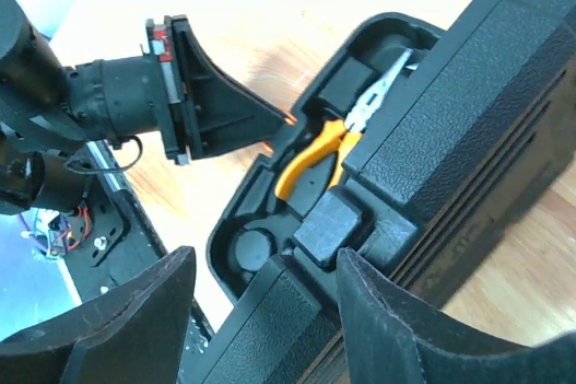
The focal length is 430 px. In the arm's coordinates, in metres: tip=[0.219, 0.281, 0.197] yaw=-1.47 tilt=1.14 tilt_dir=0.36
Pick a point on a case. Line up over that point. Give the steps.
Case: at (472, 134)
Where the gripper would land: (298, 262)
Error right in the picture ≈ 0.069 m
Error up in the picture ≈ 0.041 m
Picture right, in the arm's axes = (cos(yaw), sin(yaw)) = (cos(-1.47), sin(-1.47)) = (0.101, -0.995)
Picture up, in the arm's axes = (-sin(yaw), cos(yaw)) = (0.995, 0.101)
Move = error right × picture right + error up × picture up = 0.069 × (0.101, -0.995) + 0.041 × (0.995, 0.101) = (0.048, -0.065) m
Target = tip + move = (0.219, 0.281) + (0.048, -0.065) = (0.267, 0.216) m
Distance to move = √(0.048² + (-0.065)²) = 0.081 m
Lined up to begin with (within 0.02 m)? 0.081 ≥ 0.02, so no
